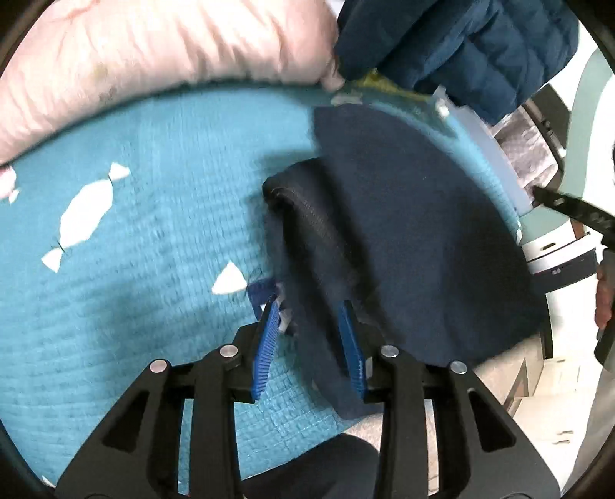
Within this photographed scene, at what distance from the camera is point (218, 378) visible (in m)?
0.065

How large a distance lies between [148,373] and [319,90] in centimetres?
43.7

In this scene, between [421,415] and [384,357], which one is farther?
[384,357]

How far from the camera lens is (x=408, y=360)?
0.241 feet

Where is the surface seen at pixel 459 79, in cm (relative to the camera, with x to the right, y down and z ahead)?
(24.0, -26.2, 23.8)

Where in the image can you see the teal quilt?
[146,230]

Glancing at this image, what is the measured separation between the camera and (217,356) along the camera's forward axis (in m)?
0.076

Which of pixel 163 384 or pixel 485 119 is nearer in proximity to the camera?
pixel 163 384

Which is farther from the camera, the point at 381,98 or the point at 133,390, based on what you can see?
the point at 381,98

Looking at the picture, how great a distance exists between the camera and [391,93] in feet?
1.415

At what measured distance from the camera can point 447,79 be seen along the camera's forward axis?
0.825ft

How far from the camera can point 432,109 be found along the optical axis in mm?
489

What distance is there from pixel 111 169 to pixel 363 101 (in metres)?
0.420

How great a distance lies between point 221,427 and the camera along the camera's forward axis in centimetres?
4.7

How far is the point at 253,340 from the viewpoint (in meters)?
0.089

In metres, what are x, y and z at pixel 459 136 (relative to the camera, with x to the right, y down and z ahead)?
(0.422, -0.304, 0.493)

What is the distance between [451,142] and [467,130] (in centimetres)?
18.9
